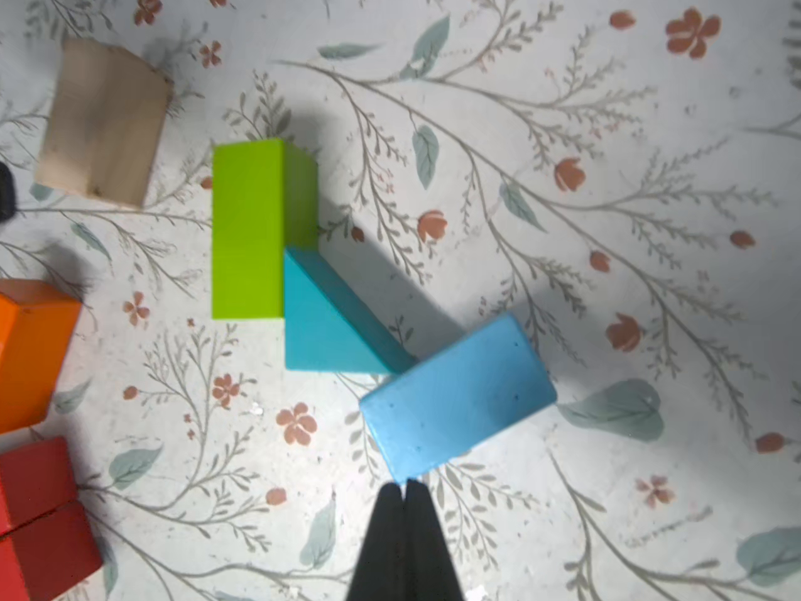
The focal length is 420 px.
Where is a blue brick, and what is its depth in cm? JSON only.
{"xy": [483, 383], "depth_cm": 12.9}
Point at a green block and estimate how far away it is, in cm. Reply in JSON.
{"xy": [265, 176], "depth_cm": 15.1}
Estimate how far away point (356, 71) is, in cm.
17.8
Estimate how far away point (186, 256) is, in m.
0.192
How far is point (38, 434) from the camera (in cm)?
20.5
